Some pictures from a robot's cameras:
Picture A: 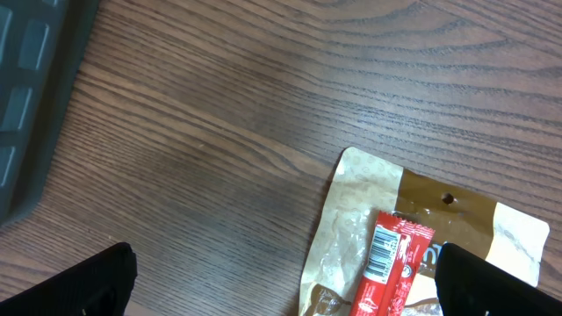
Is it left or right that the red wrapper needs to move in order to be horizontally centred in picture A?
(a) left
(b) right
(a) left
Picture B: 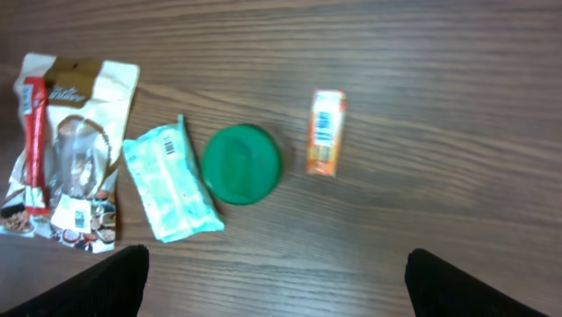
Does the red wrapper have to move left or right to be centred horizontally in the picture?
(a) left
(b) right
(b) right
